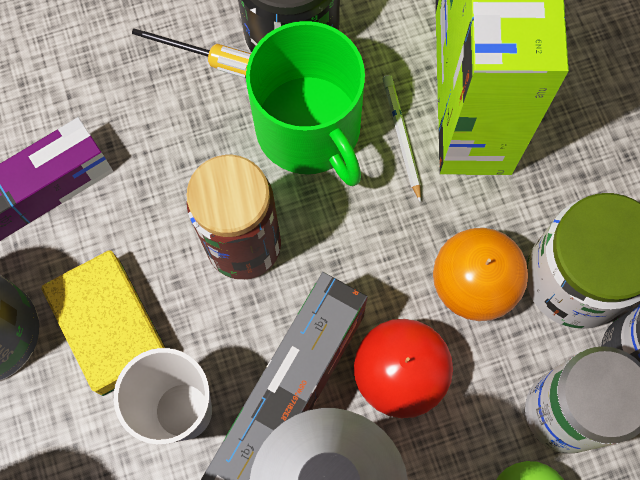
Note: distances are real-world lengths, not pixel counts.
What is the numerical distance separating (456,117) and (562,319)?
0.19 meters

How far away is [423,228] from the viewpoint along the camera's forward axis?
814mm

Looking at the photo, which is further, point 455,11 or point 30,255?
point 30,255

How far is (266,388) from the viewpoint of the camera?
69.5 cm

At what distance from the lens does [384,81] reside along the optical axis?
0.84m

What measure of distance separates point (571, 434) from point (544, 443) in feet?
0.29

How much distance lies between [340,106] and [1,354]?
13.65 inches

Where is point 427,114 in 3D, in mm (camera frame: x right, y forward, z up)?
(94, 842, 109)

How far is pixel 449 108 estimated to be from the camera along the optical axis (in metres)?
0.76

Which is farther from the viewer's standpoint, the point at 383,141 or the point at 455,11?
the point at 383,141

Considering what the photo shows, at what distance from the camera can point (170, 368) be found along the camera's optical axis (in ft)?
2.37

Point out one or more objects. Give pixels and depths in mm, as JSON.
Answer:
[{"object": "mug", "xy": [305, 94], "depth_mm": 843}, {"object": "cup", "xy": [163, 397], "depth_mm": 772}]

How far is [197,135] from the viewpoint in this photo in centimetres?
83.8

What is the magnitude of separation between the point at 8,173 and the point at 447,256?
35.8 cm

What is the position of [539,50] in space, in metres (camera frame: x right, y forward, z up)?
(0.144, 0.634, 0.124)

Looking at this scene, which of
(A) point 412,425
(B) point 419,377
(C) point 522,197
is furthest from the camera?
(C) point 522,197

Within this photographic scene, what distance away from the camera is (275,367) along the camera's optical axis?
0.70 meters

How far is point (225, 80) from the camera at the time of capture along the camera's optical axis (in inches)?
33.54
